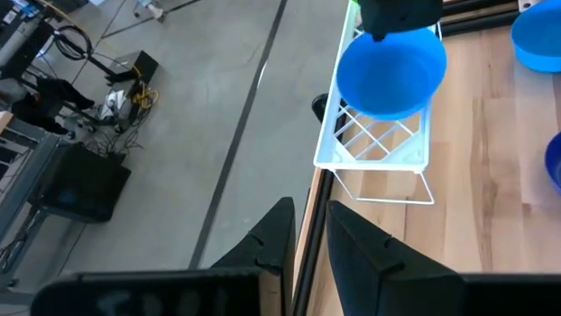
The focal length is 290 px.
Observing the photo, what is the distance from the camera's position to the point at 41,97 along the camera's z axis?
2.650 meters

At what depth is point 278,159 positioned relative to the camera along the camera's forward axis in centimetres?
172.0

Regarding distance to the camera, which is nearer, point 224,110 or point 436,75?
point 436,75

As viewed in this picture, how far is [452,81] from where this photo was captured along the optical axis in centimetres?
50.1

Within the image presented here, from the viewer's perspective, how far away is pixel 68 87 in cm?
288.8

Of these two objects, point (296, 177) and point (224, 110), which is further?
point (224, 110)

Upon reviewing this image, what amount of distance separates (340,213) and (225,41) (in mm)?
2847

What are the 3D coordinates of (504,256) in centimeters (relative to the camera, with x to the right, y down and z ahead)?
(28.5, 12.5, 36.1)

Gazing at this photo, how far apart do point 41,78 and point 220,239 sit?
2.449 metres

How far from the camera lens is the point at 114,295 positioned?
36 mm

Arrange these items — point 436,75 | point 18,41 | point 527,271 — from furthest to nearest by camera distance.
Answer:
point 18,41 > point 527,271 > point 436,75

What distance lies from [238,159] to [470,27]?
1.521 m

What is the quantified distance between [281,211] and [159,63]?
11.511 ft

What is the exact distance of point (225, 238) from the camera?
1652 mm

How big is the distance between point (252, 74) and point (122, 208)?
1.466 metres

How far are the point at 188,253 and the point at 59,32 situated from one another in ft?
7.595

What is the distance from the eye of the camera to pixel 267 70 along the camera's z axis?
217.0 centimetres

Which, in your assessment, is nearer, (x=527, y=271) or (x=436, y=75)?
(x=436, y=75)

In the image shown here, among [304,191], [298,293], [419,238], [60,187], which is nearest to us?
[419,238]

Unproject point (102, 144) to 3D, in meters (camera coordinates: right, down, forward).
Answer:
(-1.736, -0.136, 2.861)

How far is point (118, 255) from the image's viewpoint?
206.9 cm

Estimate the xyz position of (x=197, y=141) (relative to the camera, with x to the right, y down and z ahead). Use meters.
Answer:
(-0.618, -0.125, 2.206)

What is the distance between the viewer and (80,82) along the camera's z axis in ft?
12.563
